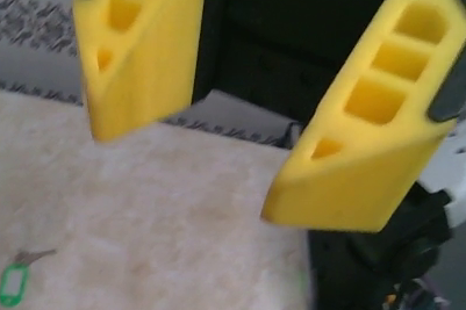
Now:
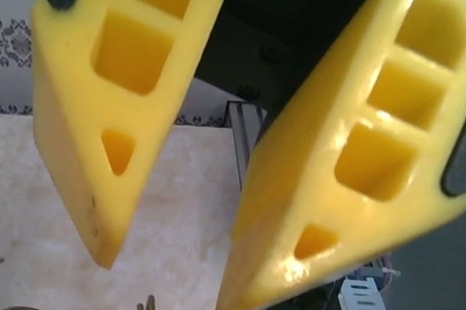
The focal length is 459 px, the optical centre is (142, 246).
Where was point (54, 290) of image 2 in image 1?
[104, 291]
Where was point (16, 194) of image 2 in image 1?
[73, 186]
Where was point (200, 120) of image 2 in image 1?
[259, 137]
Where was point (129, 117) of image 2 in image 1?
moved
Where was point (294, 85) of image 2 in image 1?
moved
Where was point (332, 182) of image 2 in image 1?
moved
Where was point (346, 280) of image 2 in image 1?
out of view
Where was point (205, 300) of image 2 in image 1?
out of view
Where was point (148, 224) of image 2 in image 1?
[203, 237]
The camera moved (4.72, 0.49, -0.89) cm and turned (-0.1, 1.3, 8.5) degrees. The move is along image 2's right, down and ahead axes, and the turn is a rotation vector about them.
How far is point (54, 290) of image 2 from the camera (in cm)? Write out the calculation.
Same point in image 1: (104, 291)
Lens distortion: small
With the camera's turn undone = (104, 291) rotated by (0.1, -1.3, -8.5) degrees = (101, 296)
Shift in x = 101 − 54 = 47 px
Pixels from centre = 101 − 142 = -41 px
Depth = (focal length × move right − pixels from centre × move ahead) ÷ shift = (459 × 4.72 − (-41) × (-0.89)) ÷ 47 = (2166.48 − 36.49) ÷ 47 = 2129.99 ÷ 47 = 45.3 cm
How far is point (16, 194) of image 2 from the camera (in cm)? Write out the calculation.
Same point in image 1: (73, 186)
Lens distortion: small
With the camera's turn undone = (73, 186) rotated by (0.1, -1.3, -8.5) degrees = (54, 197)
Shift in x = 54 − 16 = 38 px
Pixels from centre = 54 − 142 = -88 px
Depth = (focal length × move right − pixels from centre × move ahead) ÷ shift = (459 × 4.72 − (-88) × (-0.89)) ÷ 38 = (2166.48 − 78.32) ÷ 38 = 2088.16 ÷ 38 = 55.0 cm
